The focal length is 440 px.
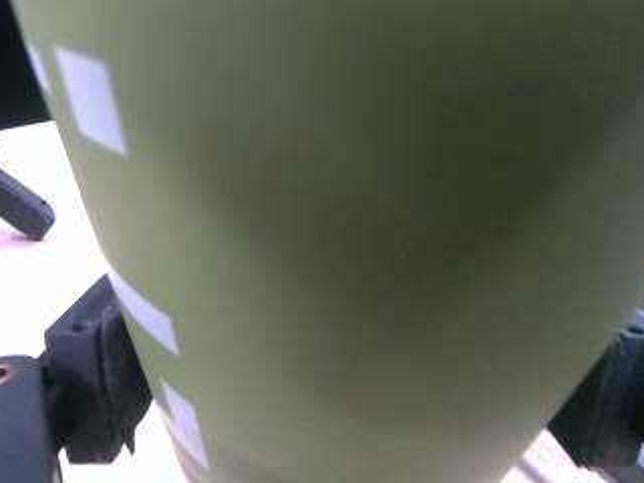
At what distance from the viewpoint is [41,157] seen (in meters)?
0.313

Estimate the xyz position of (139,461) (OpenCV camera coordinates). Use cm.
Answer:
(-6.3, 7.7, 14.7)

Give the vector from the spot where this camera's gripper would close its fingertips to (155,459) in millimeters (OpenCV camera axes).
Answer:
(-58, 70, 36)

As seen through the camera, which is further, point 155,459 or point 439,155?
point 155,459

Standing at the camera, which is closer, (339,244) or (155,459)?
(339,244)

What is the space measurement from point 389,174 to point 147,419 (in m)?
0.162

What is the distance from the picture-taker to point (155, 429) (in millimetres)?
157

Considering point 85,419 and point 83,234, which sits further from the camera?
point 83,234

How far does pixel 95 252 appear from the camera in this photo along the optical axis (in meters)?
0.232

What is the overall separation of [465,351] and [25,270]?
242 millimetres

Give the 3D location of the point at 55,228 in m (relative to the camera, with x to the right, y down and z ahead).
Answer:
(-0.158, -0.008, 0.247)

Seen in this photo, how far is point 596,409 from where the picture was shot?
2.82 inches

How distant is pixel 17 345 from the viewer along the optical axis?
0.181 metres

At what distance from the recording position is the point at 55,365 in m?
0.064

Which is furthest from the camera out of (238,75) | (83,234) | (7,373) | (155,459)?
(83,234)

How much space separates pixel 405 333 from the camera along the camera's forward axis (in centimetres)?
4.3

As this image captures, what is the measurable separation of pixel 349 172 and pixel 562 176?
16 millimetres

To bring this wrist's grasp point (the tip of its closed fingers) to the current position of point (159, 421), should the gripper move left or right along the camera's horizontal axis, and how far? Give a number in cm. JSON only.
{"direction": "left", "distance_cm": 6.1}

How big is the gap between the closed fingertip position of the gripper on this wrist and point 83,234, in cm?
19.2

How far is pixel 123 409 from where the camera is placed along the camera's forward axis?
2.81 inches

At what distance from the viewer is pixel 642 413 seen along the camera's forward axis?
71mm

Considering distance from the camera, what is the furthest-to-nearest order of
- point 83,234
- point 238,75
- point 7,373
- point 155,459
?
point 83,234
point 155,459
point 7,373
point 238,75

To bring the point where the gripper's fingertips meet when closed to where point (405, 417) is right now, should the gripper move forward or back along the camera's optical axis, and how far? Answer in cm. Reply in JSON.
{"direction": "back", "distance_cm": 6.2}

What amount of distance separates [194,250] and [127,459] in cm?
14.1

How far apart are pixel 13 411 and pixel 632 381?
8.9 centimetres

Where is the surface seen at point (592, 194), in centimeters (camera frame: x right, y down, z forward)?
(2.1, -0.4, 3.5)

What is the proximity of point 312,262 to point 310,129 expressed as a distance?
12 mm
